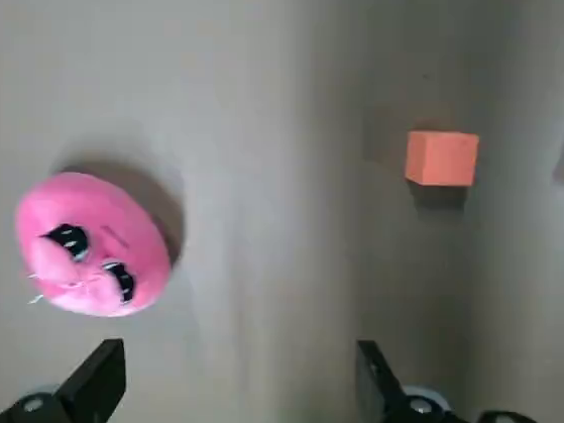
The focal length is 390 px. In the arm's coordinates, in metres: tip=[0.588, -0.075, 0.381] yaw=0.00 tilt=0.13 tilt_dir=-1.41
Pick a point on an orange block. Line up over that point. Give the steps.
Orange block: pixel (441, 157)
Where the gripper would land: (255, 184)
Error right in the image ≈ 0.223 m
Error up in the image ≈ 0.040 m
Image right, in the arm's axes = (cos(yaw), sin(yaw)) = (cos(0.00), sin(0.00)) = (1.000, 0.000)
Image up, in the arm's axes = (-sin(yaw), cos(yaw)) = (0.000, 1.000)
Move = error right × image right + error up × image up = 0.223 × (1.000, 0.000) + 0.040 × (0.000, 1.000) = (0.223, 0.040) m
Goal = tip + move = (0.588, -0.075) + (0.223, 0.040) = (0.811, -0.035) m
Distance to move = √(0.223² + 0.040²) = 0.227 m
Lined up before moving (within 0.02 m)? 0.227 ≥ 0.02, so no
